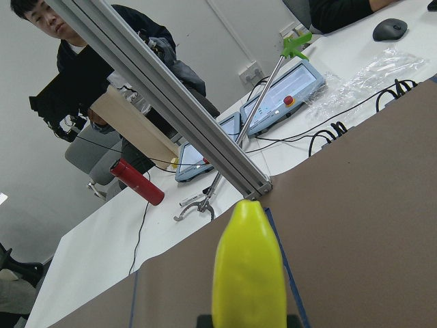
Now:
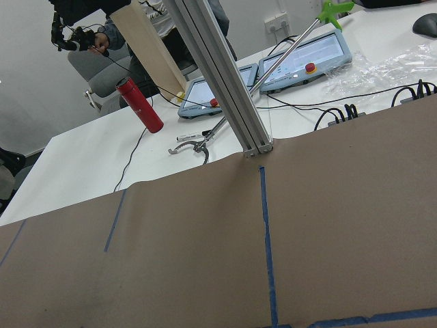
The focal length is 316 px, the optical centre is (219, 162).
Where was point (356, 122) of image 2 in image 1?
[347, 137]
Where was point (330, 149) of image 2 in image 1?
[330, 170]
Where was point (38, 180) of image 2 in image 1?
[54, 285]
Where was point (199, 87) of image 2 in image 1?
[189, 149]
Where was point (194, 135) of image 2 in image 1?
[195, 196]
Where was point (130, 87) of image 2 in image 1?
[122, 166]
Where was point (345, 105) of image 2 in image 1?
[332, 124]
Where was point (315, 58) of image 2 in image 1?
[290, 91]
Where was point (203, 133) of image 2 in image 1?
[204, 191]
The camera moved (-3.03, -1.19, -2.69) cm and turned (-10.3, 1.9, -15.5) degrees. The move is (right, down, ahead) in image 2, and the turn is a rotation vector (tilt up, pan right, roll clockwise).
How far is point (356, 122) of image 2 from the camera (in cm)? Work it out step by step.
Match in image 1: (347, 137)
Lens distortion: small
With the camera's turn undone = (347, 137) rotated by (10.3, -1.9, 15.5) degrees = (347, 114)
Shift in x = 347 - 356 = -9 px, too small to triangulate
Depth by eye ≈ 66.8 cm
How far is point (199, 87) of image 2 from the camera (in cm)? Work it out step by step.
Match in image 1: (189, 149)
Lens distortion: small
With the camera's turn undone = (189, 149) rotated by (10.3, -1.9, 15.5) degrees = (190, 82)
Shift in x = 190 - 199 = -9 px, too small to triangulate
Depth by eye ≈ 125.6 cm
